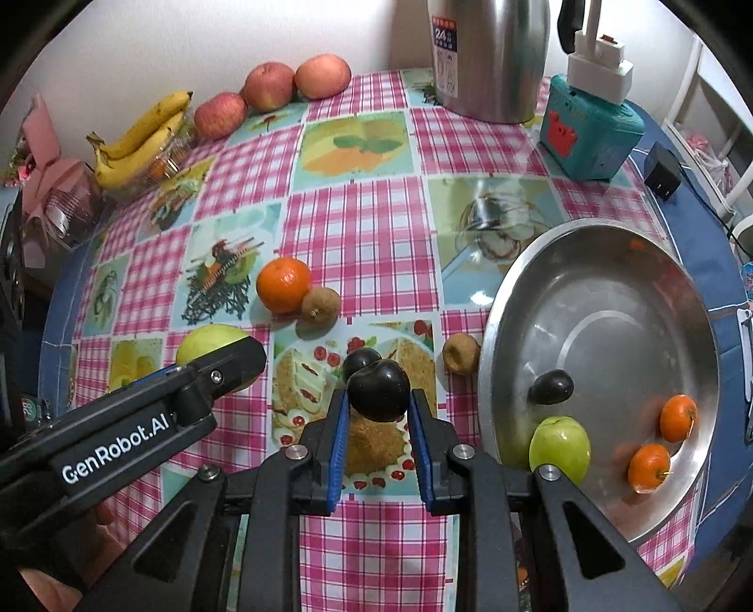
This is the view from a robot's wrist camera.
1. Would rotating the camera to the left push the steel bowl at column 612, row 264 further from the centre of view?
yes
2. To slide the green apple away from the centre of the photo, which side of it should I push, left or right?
left
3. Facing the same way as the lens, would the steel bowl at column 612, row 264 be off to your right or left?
right
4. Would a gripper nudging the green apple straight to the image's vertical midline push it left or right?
left
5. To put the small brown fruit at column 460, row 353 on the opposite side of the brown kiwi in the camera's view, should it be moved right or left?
left
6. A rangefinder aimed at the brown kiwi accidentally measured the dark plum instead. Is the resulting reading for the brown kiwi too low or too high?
too low
